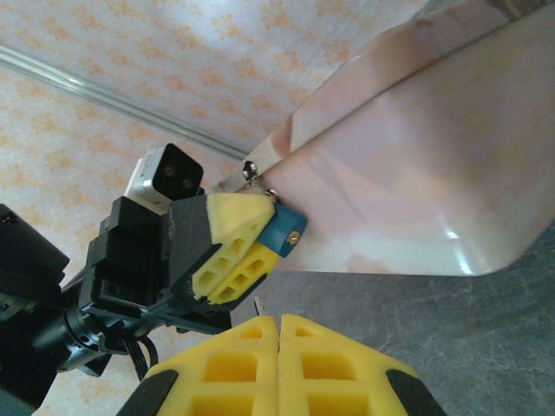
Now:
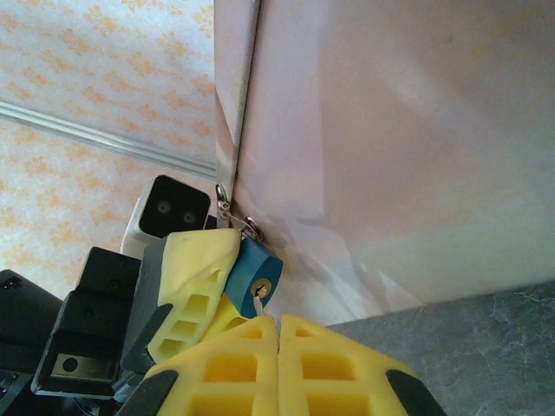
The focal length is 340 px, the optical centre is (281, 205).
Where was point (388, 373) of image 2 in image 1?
on the gripper
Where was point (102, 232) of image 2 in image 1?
[59, 179]
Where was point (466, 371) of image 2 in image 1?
[420, 313]
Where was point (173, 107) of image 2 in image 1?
[147, 55]
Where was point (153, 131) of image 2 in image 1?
[120, 78]
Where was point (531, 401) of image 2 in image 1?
[467, 330]
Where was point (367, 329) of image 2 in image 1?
[332, 284]
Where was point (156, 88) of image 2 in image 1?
[130, 33]
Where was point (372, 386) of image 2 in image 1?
on the gripper
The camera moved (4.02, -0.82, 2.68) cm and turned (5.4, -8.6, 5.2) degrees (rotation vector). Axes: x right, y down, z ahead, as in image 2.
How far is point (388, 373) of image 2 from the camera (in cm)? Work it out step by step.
Same point in image 1: it moves with the camera, so can't triangulate
Depth by eye ≈ 6.3 cm
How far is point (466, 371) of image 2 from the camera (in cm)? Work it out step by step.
Same point in image 1: (420, 313)
Lens distortion: small
Corrected for the turn = (420, 313) rotated by (-5.4, 8.6, -5.2) degrees = (503, 343)
Shift in x = 503 - 466 = 37 px
Pixels from centre = 503 - 281 = 222 px
Depth = (focal length × move right - pixels from centre × move ahead) / shift = (340 × 4.02 - 222 × 2.68) / 37 = (1366.8 - 594.96) / 37 = 771.84 / 37 = 20.9 cm
